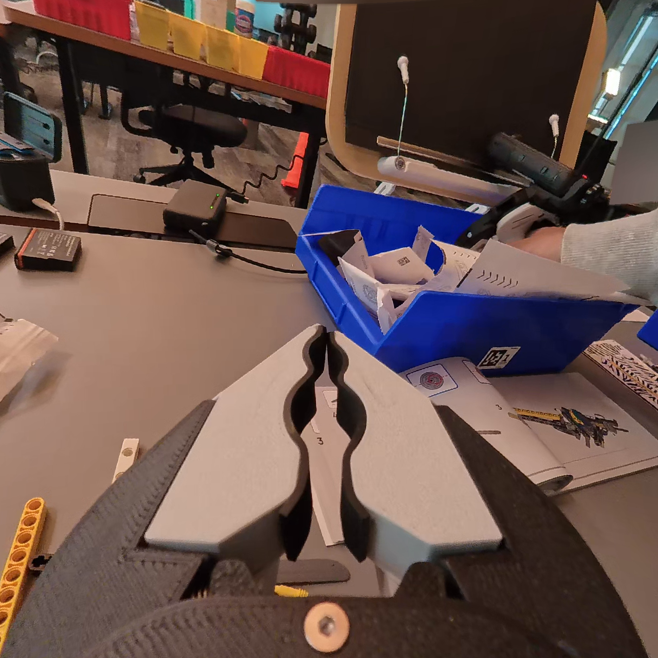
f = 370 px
<question>Guess how far the spot at (x=454, y=352) is from the lens. [m] Round it. Answer in JSON.</question>
<answer>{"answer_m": 0.33}</answer>
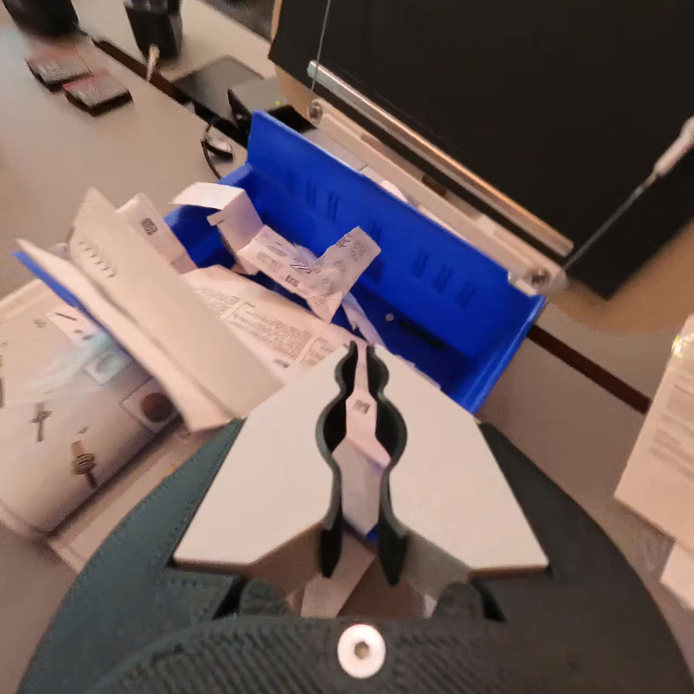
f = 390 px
<question>Guess how far the spot at (x=337, y=291) is from the lens. [m] Round it. Answer in JSON.</question>
<answer>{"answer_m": 0.35}</answer>
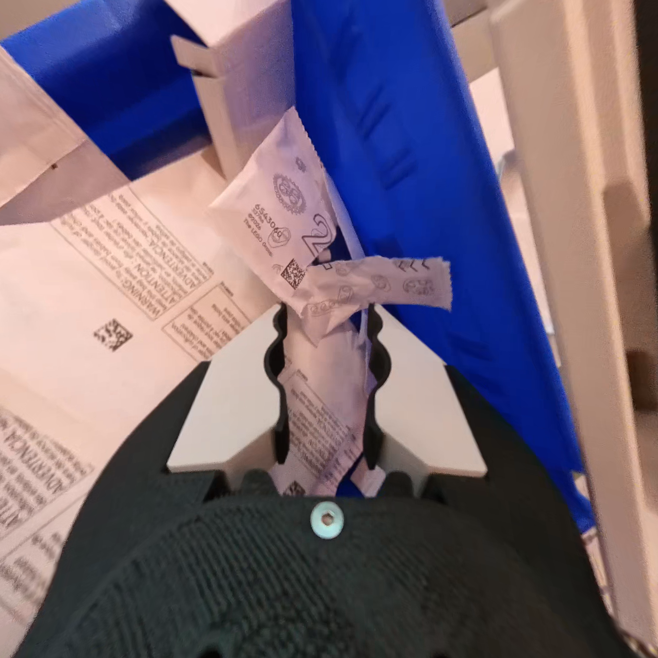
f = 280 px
<question>Guess how far the spot at (x=264, y=329) is from the lens. [m] Round it. Answer in JSON.</question>
<answer>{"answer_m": 0.11}</answer>
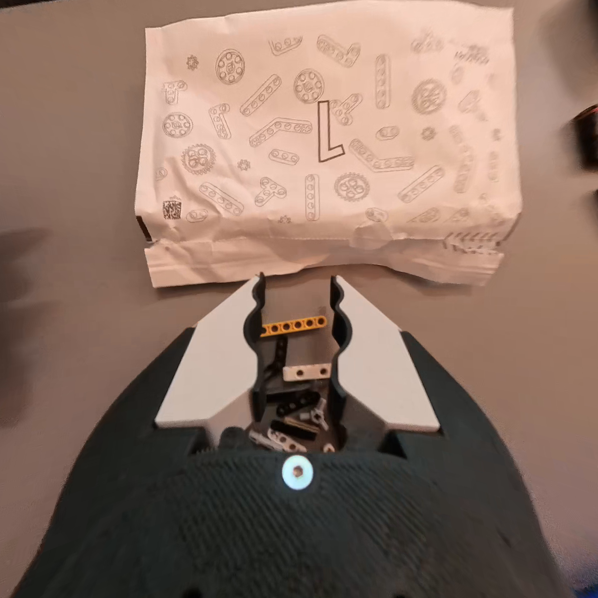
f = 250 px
<question>Guess how far the spot at (x=311, y=316) is from the lens. [m] Round it. Answer in JSON.</question>
<answer>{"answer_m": 0.18}</answer>
